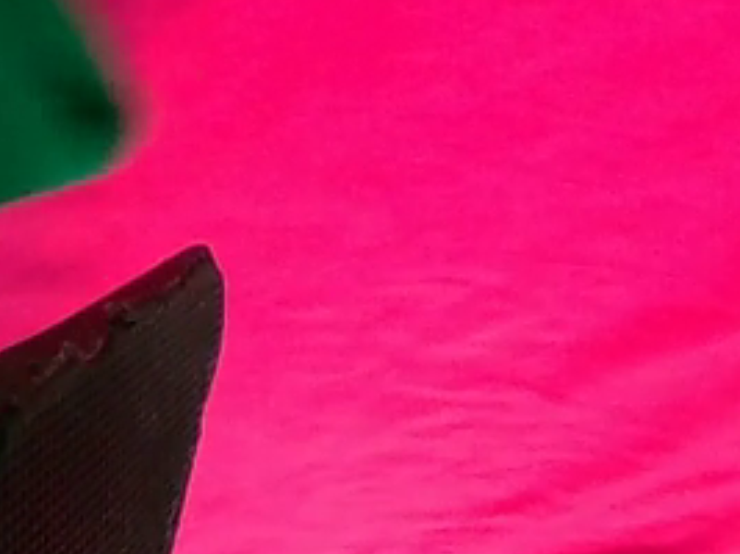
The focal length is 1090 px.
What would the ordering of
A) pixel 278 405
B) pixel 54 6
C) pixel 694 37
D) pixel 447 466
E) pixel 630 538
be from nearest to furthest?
1. pixel 54 6
2. pixel 694 37
3. pixel 278 405
4. pixel 447 466
5. pixel 630 538

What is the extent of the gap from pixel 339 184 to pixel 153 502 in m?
0.077

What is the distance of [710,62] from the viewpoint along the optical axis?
0.550 ft

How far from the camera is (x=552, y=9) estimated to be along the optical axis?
0.158 meters

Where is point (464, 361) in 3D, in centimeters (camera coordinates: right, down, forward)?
(2.2, 1.9, 24.8)

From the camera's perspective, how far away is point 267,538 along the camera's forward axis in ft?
1.101

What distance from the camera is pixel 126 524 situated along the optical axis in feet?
0.397

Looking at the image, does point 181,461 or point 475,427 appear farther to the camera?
point 475,427

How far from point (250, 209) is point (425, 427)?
100 mm

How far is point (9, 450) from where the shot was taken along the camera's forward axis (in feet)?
0.307

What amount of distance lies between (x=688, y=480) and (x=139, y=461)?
0.746ft

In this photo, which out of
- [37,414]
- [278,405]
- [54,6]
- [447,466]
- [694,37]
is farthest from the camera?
[447,466]

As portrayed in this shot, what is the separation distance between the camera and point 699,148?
0.186 meters

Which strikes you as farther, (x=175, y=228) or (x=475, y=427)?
(x=475, y=427)

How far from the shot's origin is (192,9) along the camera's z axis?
15.6 cm

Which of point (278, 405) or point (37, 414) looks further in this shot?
point (278, 405)

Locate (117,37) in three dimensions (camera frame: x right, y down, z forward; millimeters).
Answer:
(-37, -35, 161)

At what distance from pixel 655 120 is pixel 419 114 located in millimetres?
40

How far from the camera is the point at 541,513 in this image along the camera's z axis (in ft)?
1.087

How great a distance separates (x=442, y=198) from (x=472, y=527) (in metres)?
0.168

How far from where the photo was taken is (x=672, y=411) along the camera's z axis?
0.276 m

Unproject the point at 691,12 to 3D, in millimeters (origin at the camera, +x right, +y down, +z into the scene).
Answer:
(49, -40, 158)

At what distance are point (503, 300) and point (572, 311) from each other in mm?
17
